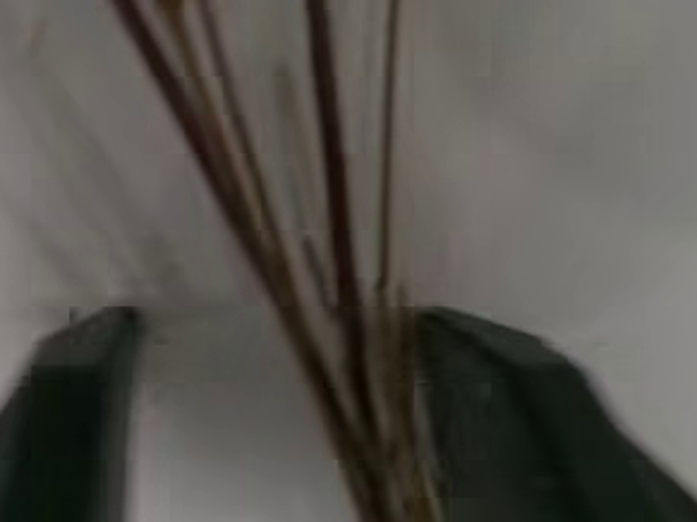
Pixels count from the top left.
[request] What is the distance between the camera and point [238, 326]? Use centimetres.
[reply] about 10.6 cm
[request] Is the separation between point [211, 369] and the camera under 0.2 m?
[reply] yes
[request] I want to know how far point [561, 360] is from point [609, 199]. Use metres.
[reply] about 0.026 m
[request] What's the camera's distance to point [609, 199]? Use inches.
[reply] about 4.3 in
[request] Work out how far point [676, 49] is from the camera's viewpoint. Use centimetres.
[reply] about 10.9 cm
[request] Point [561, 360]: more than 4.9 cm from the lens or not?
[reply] yes
